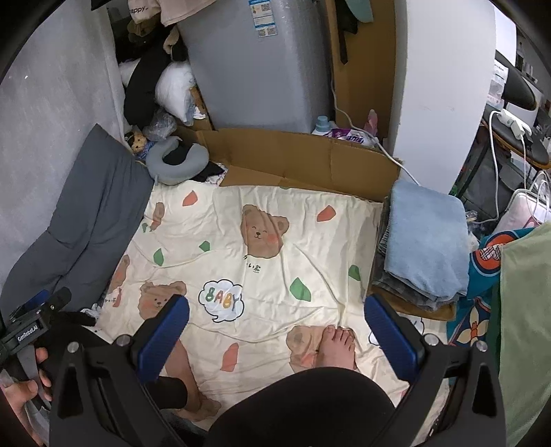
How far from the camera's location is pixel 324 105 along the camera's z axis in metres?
0.792

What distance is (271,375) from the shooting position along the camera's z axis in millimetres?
476

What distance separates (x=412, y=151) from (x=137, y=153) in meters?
1.139

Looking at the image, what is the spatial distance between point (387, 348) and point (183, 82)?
994 mm

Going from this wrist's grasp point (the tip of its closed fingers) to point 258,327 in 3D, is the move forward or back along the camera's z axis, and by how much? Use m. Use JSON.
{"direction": "forward", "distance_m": 0.428}

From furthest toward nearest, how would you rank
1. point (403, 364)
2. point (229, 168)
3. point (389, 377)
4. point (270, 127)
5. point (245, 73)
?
point (229, 168)
point (270, 127)
point (245, 73)
point (389, 377)
point (403, 364)

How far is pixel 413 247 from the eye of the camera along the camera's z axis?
408mm

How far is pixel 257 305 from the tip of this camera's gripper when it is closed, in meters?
0.505

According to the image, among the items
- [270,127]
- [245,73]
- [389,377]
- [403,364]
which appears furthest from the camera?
[270,127]

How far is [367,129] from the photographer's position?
26.13 inches

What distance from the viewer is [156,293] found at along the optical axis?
67.1cm

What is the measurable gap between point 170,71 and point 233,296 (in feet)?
3.003

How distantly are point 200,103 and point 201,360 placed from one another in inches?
39.64

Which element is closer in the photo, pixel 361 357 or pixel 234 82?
pixel 361 357

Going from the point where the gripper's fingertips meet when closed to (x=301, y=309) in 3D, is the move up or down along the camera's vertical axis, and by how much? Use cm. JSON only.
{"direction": "down", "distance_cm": 18.5}

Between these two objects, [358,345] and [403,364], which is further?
[358,345]

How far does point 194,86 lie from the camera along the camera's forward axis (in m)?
0.707

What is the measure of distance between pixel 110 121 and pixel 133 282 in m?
0.768

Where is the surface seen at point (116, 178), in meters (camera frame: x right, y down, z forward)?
(-0.697, -0.230, 0.708)

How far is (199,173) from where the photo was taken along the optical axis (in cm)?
90.0

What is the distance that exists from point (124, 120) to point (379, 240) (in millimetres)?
1138

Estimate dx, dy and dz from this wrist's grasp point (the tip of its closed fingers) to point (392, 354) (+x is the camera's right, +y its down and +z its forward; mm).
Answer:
(54, 22, -53)

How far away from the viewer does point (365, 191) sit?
2.338 feet

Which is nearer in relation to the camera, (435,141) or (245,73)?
(435,141)

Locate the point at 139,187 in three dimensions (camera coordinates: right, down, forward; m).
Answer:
(-0.627, -0.199, 0.807)

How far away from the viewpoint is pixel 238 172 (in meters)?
0.965

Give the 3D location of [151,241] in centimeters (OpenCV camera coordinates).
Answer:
(-54.2, 4.5, 80.7)
